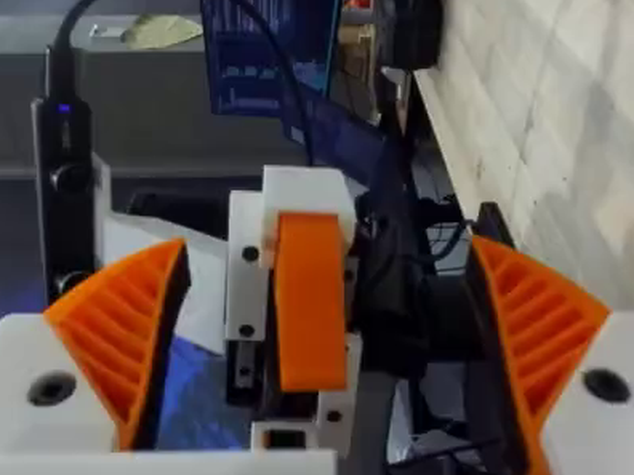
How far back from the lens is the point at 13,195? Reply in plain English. 3.03 m, roughly.
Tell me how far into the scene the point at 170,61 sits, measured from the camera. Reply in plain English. It's roughly 3.02 m from the lens.
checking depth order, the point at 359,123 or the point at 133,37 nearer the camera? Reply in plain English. Pretty sure it's the point at 359,123.
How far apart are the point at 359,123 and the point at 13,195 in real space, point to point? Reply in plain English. approx 2.70 m
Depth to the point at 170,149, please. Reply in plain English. I'd estimate 3.17 m.
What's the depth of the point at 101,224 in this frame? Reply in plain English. The depth is 0.33 m.
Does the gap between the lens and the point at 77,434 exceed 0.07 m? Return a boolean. true
